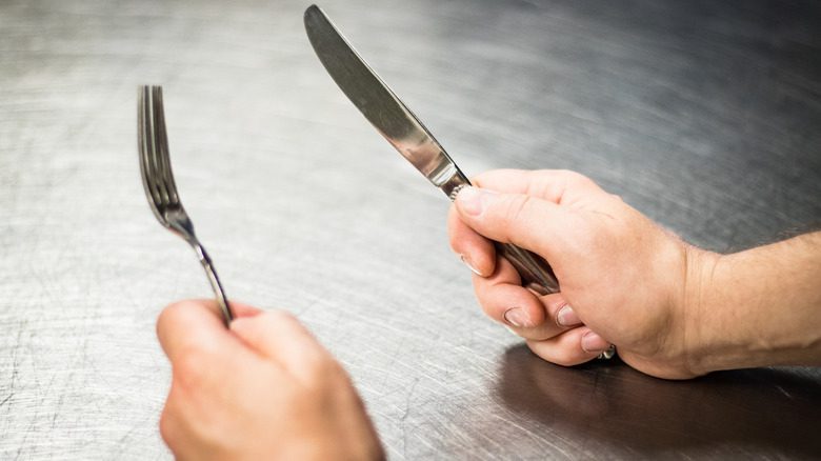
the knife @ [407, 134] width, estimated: 19 millimeters
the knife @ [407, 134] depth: 723 millimeters
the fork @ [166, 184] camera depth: 673 millimeters
